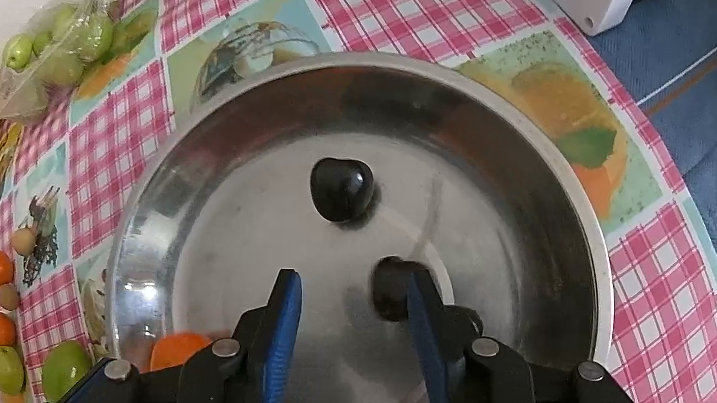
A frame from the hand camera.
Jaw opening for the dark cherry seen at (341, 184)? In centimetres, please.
2.9 cm

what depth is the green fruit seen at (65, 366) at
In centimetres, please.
16.2 cm

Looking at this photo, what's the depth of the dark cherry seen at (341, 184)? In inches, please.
6.1 in

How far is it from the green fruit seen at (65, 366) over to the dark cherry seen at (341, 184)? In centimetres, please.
22.1 cm

